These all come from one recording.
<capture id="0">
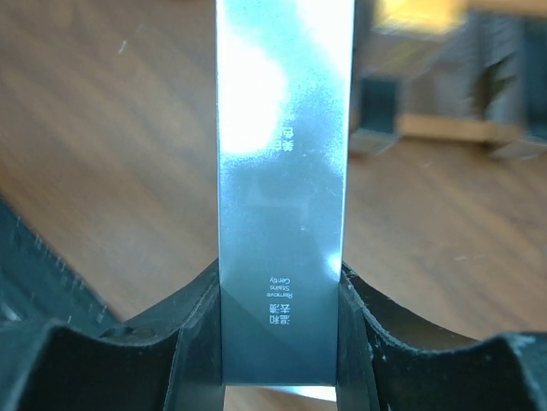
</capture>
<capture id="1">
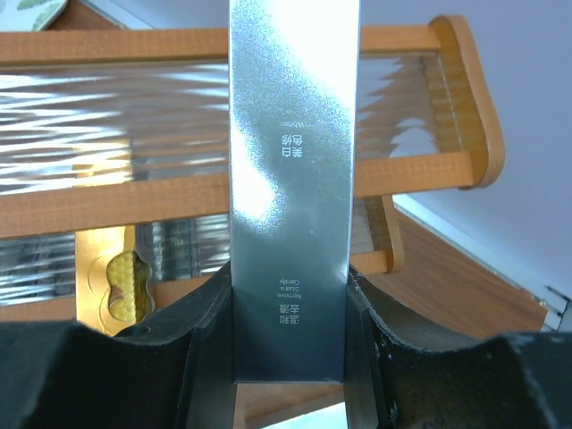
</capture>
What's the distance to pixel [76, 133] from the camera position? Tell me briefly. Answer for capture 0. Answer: Approximately 38.2 centimeters.
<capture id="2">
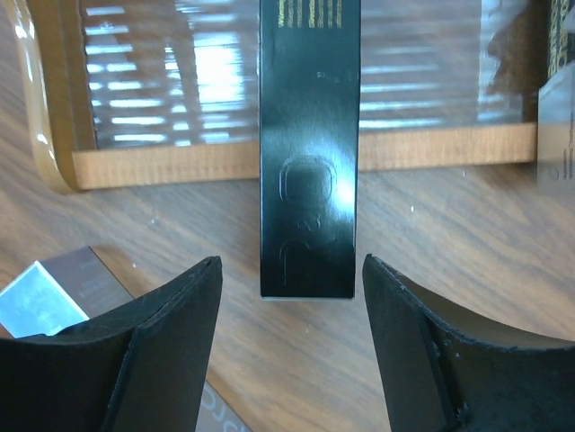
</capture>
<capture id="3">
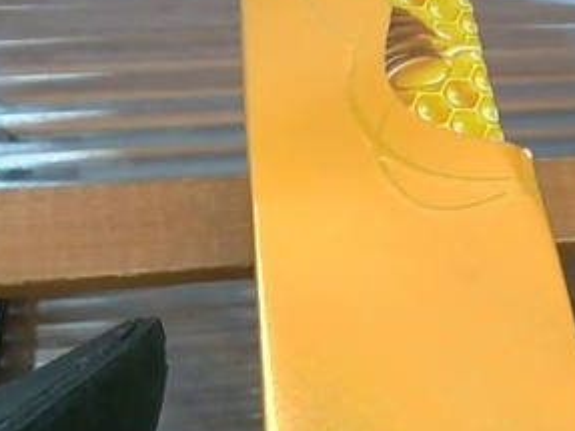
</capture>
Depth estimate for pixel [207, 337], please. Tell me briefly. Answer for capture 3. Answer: Estimated at 30.8 centimeters.
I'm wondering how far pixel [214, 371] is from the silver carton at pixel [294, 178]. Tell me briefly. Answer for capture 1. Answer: Close to 5.6 centimeters.
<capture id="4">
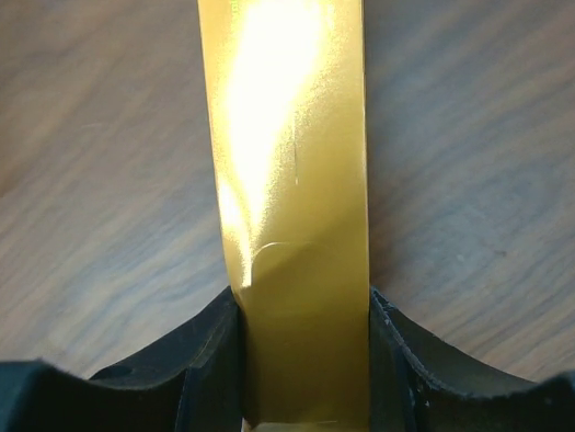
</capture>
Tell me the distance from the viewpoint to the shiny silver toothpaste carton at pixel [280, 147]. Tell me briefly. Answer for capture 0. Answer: Close to 10.5 centimeters.
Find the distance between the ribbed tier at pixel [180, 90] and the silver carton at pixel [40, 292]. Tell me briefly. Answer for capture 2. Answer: About 13.0 centimeters apart.
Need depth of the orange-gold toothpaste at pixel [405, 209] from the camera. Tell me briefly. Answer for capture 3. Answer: 10.2 centimeters, roughly.
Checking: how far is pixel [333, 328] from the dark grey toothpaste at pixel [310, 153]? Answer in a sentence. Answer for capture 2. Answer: I get 12.9 centimeters.
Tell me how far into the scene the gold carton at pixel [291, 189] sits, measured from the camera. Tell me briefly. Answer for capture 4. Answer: 11.1 centimeters from the camera.
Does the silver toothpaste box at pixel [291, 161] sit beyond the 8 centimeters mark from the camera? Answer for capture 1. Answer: yes
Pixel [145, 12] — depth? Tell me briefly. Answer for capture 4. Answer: Estimated at 19.5 centimeters.
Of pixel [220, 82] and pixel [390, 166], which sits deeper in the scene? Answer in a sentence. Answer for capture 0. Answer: Pixel [390, 166] lies farther out.
